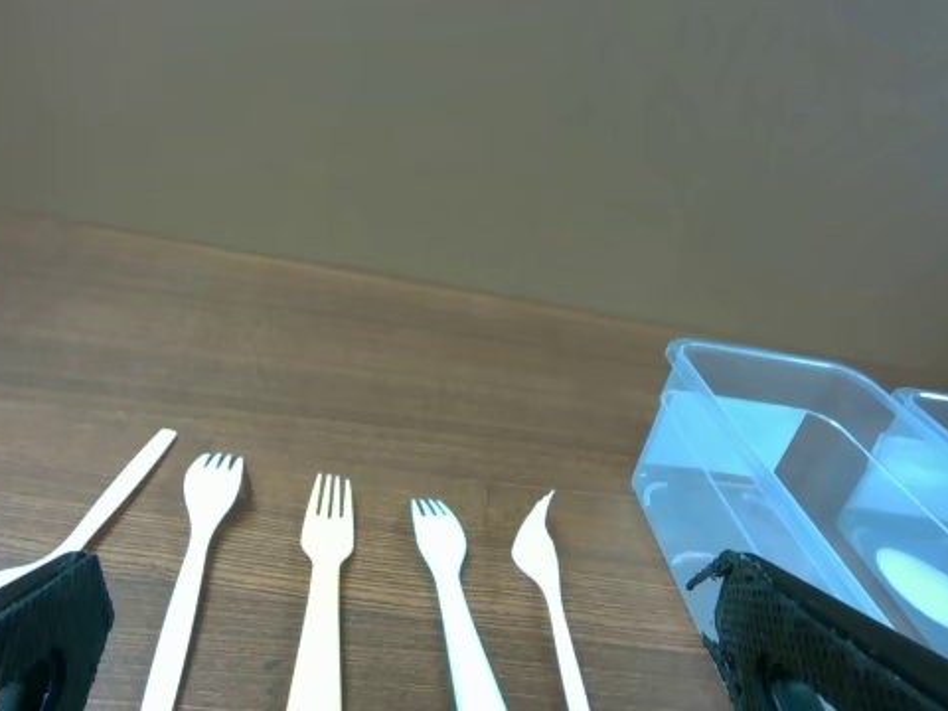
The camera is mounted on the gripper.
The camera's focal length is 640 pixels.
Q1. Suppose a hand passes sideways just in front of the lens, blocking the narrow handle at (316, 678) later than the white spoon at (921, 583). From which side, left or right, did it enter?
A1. right

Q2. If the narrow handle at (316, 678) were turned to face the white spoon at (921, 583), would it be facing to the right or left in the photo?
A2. right

